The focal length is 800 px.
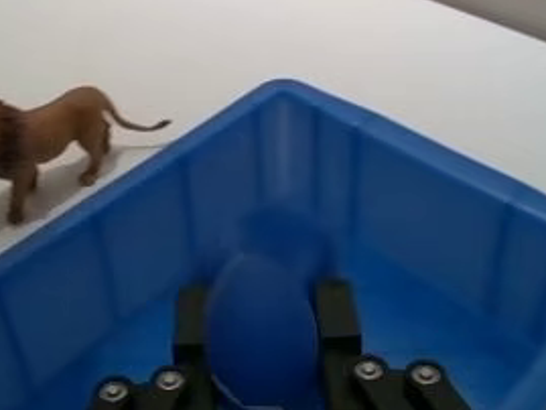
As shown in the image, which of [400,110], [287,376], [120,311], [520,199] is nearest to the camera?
[287,376]

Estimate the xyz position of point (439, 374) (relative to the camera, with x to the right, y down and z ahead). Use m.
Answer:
(0.030, 0.031, 0.153)

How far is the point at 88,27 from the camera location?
551 millimetres

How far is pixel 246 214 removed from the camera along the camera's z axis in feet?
1.295

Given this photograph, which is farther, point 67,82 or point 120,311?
point 67,82

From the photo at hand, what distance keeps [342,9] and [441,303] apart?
267 millimetres

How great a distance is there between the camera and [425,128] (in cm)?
46.3

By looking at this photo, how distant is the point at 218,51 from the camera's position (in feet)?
1.727

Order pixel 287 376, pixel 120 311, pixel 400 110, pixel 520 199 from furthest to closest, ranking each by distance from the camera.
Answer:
pixel 400 110
pixel 120 311
pixel 520 199
pixel 287 376

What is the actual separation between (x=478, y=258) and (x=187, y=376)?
0.695 feet

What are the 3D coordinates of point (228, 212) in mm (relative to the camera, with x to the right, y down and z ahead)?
(-21, 3, 383)

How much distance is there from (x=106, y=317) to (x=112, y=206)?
2.17 inches

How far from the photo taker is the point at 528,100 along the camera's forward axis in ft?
1.566

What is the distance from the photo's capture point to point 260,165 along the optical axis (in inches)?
15.20

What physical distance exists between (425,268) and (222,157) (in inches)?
4.09

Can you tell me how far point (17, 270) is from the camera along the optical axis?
0.297 m

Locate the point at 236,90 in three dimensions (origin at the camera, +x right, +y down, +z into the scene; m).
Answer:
(-0.023, -0.072, 0.494)

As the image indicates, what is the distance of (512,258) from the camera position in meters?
0.327

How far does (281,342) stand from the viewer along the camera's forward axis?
0.163 m

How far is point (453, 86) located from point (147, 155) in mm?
191

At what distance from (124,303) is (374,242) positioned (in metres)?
0.118

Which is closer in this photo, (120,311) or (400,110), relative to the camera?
(120,311)
